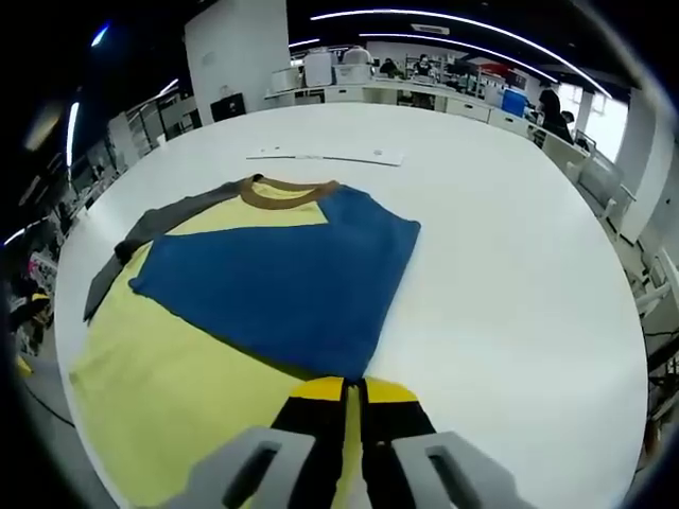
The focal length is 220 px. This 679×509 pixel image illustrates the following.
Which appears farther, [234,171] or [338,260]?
[234,171]

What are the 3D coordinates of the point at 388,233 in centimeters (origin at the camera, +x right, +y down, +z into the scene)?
(3.5, -3.3, 19.1)

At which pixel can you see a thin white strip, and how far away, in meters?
(324, 155), 0.333 meters

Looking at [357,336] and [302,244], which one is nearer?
[357,336]

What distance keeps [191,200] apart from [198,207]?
46 millimetres

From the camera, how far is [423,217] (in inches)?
8.69

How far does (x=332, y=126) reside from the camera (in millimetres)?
446

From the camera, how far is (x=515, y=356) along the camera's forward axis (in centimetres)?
11.9

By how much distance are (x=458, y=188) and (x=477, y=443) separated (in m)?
0.28

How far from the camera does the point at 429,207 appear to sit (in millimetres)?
232

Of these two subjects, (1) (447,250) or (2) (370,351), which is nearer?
(2) (370,351)

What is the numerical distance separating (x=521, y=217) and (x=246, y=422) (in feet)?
1.14

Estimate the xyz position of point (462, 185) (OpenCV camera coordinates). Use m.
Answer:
(0.156, -0.119, 0.264)

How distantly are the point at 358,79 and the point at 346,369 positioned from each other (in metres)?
2.34

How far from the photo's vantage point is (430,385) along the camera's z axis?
121 mm

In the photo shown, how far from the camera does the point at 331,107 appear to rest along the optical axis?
607mm

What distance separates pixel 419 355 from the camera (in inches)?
5.30

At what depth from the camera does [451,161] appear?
0.31 m
